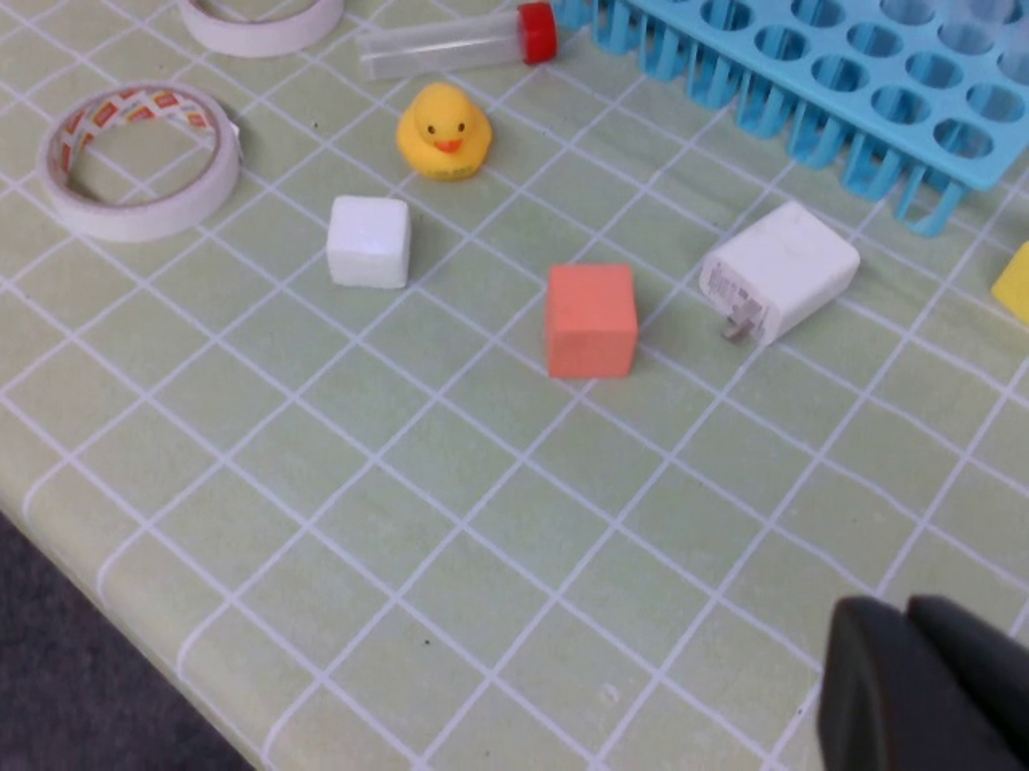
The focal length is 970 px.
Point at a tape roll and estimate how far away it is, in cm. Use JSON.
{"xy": [137, 224], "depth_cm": 47.7}
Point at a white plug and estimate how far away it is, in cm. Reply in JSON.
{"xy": [780, 269], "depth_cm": 44.8}
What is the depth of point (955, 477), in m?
0.429
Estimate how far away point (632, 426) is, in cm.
43.8
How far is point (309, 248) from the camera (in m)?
0.486
